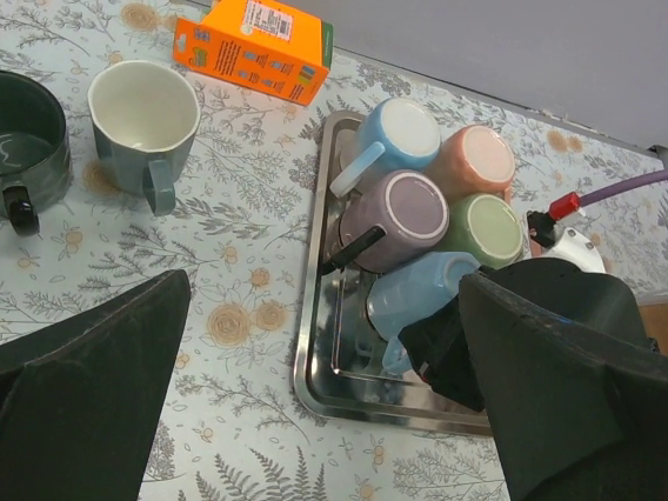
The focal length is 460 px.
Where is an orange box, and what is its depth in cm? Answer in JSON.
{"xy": [253, 45], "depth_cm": 46.9}
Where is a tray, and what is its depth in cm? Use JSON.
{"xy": [314, 328], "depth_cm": 45.7}
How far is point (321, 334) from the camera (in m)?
0.46
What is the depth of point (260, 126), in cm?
52.0
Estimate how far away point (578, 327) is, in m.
0.10
